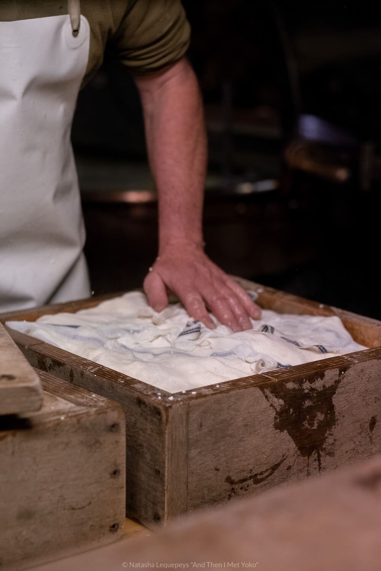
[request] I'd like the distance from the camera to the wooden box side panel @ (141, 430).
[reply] 1226 mm.
